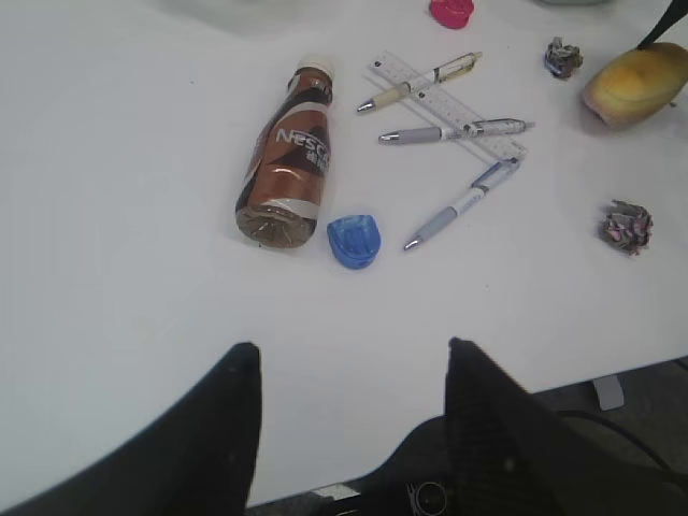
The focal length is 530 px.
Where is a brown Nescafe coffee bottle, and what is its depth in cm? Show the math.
Pixel: (277, 203)
Edge pixels: (258, 139), (328, 162)
Span in pixels = sqrt((328 - 258)**2 + (162 - 139)**2) = 74 px
True span ~ 5.3 cm
Depth = focal length * true span / span in pixels = 530 * 5.3 / 74 = 38.0 cm
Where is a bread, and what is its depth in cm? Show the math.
Pixel: (641, 81)
Edge pixels: (621, 55), (659, 109)
Span in pixels = sqrt((659 - 621)**2 + (109 - 55)**2) = 66 px
True span ~ 5.8 cm
Depth = focal length * true span / span in pixels = 530 * 5.8 / 66 = 46.6 cm
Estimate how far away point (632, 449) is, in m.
1.216
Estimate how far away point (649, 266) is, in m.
0.449
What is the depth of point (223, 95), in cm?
45.4
